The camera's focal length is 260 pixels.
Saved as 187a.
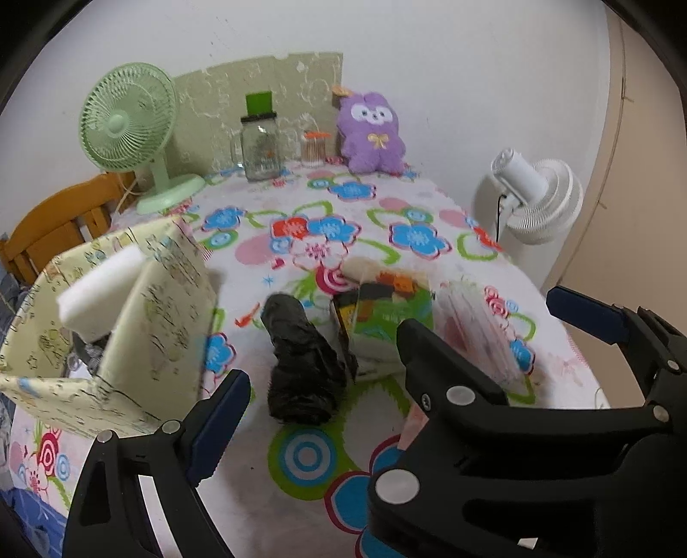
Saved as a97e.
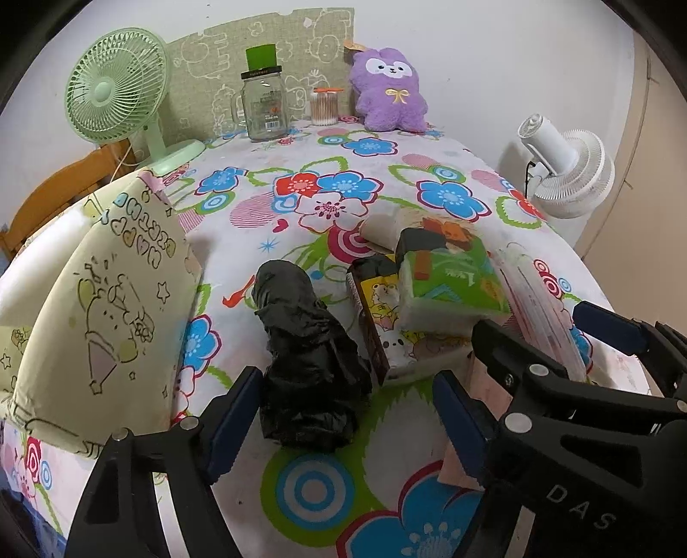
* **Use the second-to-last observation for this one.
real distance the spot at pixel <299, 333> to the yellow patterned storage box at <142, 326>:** 10.0 centimeters
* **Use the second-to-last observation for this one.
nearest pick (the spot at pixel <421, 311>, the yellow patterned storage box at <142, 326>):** The yellow patterned storage box at <142, 326>
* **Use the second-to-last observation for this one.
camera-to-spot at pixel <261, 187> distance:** 45.2 centimeters
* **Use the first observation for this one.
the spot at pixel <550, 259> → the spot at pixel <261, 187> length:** 127.7 centimeters
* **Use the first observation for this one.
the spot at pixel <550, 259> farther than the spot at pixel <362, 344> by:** 83.4 centimeters
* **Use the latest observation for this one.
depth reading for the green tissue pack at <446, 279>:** 11.2 centimeters
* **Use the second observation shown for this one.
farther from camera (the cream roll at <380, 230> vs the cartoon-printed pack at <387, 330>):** The cream roll
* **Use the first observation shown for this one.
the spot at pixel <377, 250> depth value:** 30.5 centimeters
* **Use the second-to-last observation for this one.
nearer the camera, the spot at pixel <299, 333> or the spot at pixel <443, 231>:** The spot at pixel <299, 333>
